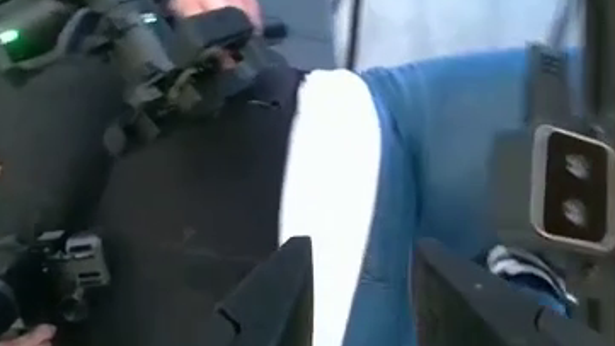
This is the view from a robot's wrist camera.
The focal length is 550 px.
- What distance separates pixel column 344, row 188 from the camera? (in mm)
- 526 mm or so.
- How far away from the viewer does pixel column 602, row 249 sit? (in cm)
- Around 21.4 cm.
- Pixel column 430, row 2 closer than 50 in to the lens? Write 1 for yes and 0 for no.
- 0
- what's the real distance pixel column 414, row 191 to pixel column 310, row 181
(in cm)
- Around 11.6 cm, point to point.
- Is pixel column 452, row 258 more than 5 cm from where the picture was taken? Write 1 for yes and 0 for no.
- 1
